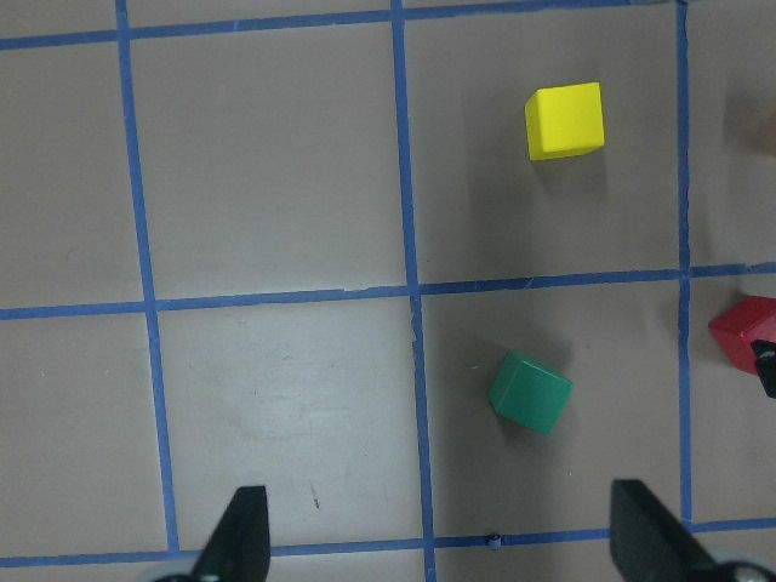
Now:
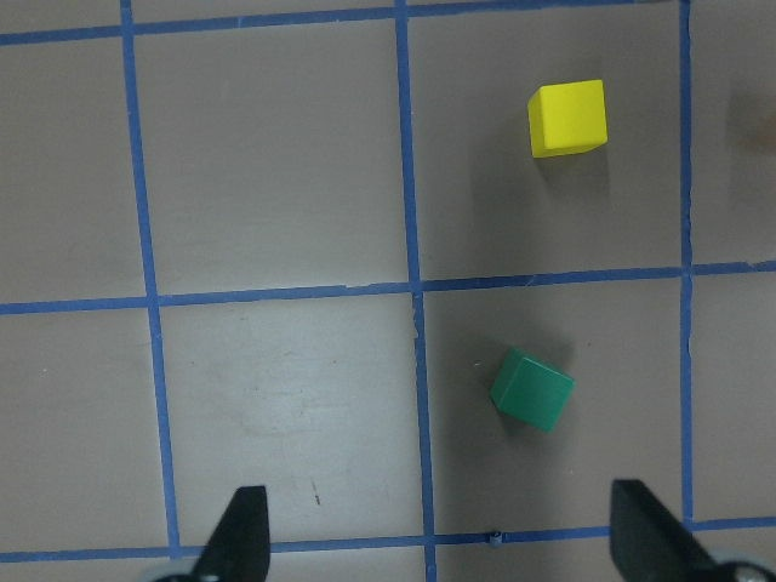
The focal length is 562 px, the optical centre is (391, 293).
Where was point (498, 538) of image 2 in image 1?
[498, 541]
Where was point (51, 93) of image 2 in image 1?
[47, 98]
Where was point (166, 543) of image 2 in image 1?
[165, 547]
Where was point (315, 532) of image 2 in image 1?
[315, 536]
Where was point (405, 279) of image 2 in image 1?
[403, 282]
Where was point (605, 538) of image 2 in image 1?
[606, 541]
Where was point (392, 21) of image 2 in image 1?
[388, 24]
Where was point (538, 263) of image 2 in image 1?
[536, 266]
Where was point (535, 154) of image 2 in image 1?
[532, 157]
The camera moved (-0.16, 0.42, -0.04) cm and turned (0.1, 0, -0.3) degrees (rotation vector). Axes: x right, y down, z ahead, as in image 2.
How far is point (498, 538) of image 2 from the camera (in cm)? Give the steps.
Same point in image 1: (498, 541)
Lens distortion: small
With the camera's turn undone = (498, 541) rotated by (-0.1, 0, 0.3) degrees = (497, 543)
Disparity in y = 543 - 538 = 5 px, too small to triangulate
Estimated depth ≈ 52.5 cm
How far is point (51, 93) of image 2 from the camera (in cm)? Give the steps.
Same point in image 1: (47, 98)
Lens distortion: small
With the camera's turn undone = (47, 98) rotated by (-0.1, 0, 0.3) degrees = (48, 97)
Disparity in y = 97 - 93 = 4 px, too small to triangulate
Estimated depth ≈ 49.5 cm
